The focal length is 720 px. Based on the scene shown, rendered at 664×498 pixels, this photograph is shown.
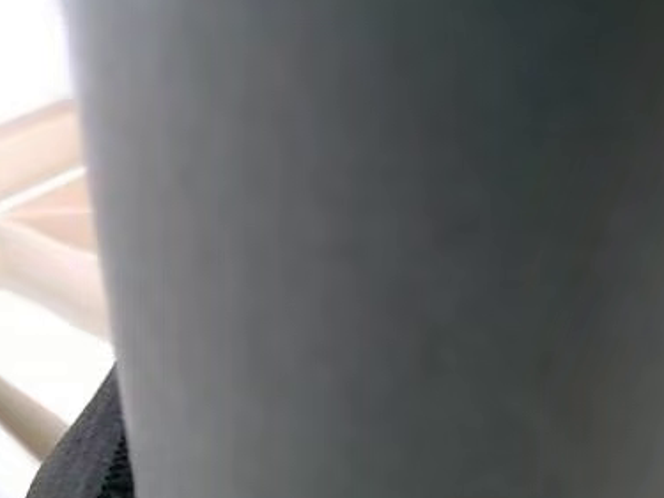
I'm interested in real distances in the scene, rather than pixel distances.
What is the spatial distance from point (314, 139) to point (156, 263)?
16 millimetres

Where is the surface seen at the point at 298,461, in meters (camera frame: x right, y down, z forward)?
(-0.003, 0.015, 0.050)

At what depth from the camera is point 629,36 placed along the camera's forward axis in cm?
3.8

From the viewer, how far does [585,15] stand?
0.124 feet

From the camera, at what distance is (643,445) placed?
50 millimetres

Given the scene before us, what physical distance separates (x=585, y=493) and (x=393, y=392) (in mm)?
16

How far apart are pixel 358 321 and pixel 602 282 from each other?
0.049ft

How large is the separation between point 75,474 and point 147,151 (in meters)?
0.033

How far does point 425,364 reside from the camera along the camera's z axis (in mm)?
46

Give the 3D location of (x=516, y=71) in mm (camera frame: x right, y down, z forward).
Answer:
(10, -10, 39)

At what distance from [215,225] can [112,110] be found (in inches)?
0.44

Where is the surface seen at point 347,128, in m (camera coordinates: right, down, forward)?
(0.001, -0.007, 0.041)

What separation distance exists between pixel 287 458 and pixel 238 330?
1.0cm

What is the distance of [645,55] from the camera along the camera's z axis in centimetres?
3.9

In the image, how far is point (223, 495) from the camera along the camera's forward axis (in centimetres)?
5.4

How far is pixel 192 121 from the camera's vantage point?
44 mm

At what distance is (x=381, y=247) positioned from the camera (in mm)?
43

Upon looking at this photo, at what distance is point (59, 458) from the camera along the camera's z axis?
2.59 inches
